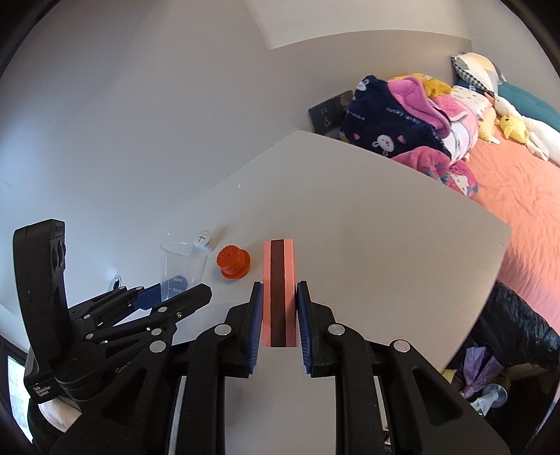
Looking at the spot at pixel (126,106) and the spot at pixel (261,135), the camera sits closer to the spot at pixel (126,106).
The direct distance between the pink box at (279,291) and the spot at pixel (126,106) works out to 40.5 cm.
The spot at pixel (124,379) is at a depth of 4.2 cm.
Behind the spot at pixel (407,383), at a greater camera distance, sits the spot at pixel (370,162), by 28.4 cm.
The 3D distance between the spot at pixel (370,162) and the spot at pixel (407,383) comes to 34.9 cm.
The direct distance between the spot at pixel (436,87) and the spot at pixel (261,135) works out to 62.5 cm.
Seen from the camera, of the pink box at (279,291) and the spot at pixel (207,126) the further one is the spot at pixel (207,126).
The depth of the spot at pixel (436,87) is 44.1 cm.
